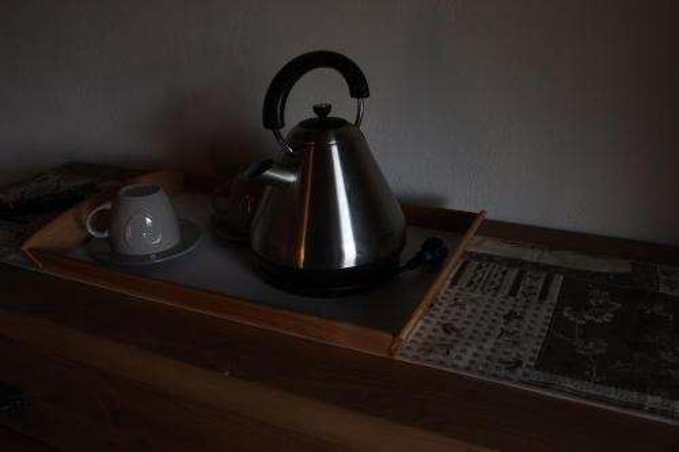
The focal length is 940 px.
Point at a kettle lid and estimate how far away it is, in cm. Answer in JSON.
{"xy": [322, 120], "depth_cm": 108.5}
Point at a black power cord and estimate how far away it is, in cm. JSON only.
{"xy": [427, 254], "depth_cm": 112.2}
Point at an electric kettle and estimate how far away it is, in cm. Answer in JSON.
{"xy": [323, 194], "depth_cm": 104.8}
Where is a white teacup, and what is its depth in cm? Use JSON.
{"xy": [139, 220], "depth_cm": 116.5}
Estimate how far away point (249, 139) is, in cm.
141.5
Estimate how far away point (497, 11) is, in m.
1.163
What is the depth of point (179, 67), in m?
1.418
